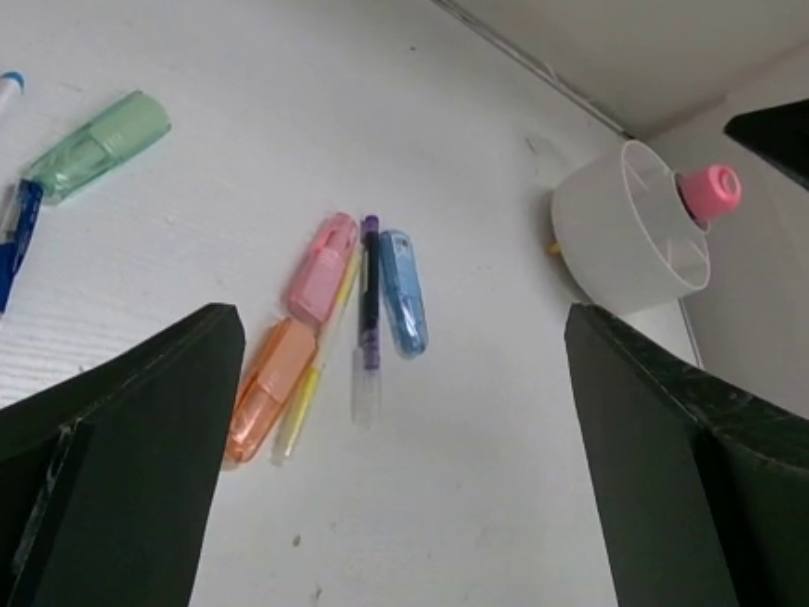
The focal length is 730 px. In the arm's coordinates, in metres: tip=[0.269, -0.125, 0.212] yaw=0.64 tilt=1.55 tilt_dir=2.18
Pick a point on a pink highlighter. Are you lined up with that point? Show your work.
Pink highlighter: pixel (320, 275)
Going straight down, the gripper lands at: (18, 522)
Gap right in the image ≈ 0.115 m
Gap up in the image ≈ 0.160 m
Image right, in the arm's axes = (cos(yaw), sin(yaw)) = (cos(0.64), sin(0.64)) = (0.802, 0.597)
Image up, in the arm's axes = (-sin(yaw), cos(yaw)) = (-0.597, 0.802)
Move = gap right × image right + gap up × image up = 0.115 × (0.802, 0.597) + 0.160 × (-0.597, 0.802) = (-0.003, 0.197) m
Target = tip + move = (0.269, -0.125) + (-0.003, 0.197) = (0.266, 0.072) m
Length of the move = √((-0.003)² + 0.197²) = 0.197 m
Lined up (within 0.02 m)? 0.197 ≥ 0.02, so no
